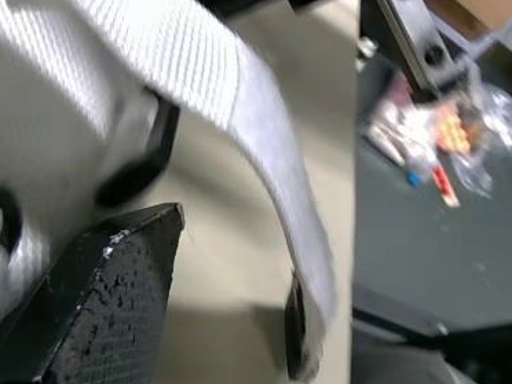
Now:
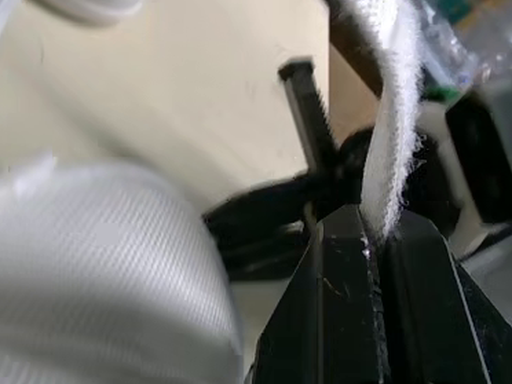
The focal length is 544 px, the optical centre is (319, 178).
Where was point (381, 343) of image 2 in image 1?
on the gripper
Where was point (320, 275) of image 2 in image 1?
on the gripper
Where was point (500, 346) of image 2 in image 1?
on the gripper
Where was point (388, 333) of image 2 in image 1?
on the gripper
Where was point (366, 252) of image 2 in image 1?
on the gripper
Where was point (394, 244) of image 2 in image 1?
on the gripper
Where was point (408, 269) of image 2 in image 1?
on the gripper
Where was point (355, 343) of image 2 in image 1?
on the gripper
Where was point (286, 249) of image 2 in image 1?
out of view
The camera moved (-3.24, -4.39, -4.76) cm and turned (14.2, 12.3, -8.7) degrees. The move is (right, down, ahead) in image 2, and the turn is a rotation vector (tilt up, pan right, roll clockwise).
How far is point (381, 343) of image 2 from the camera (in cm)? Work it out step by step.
In image 1: it moves with the camera, so can't triangulate
Depth: about 6.1 cm
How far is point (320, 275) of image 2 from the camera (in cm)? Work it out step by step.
In image 1: it moves with the camera, so can't triangulate
Depth: about 6.9 cm
